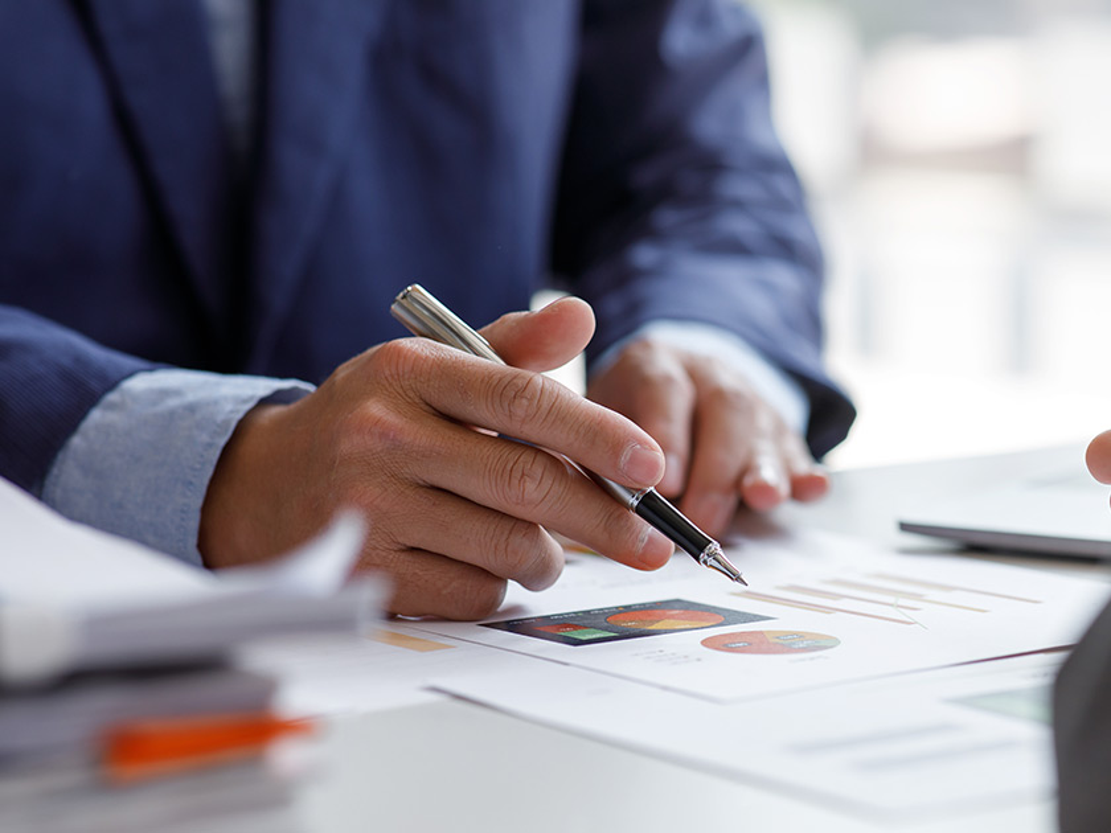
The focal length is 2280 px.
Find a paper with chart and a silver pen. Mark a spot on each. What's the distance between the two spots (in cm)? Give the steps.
Paper with chart: at (788, 618), depth ~ 68.6 cm
Silver pen: at (636, 503), depth ~ 71.0 cm
Offset across the image ~ 5.8 cm
Depth offset = 71.0 - 68.6 = 2.4 cm
Straight-line distance = sqrt(offset across the image**2 + depth offset**2) = sqrt(5.8**2 + 2.4**2) = 6.3 cm
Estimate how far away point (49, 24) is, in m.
0.94
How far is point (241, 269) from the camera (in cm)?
99.9
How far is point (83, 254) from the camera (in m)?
0.96
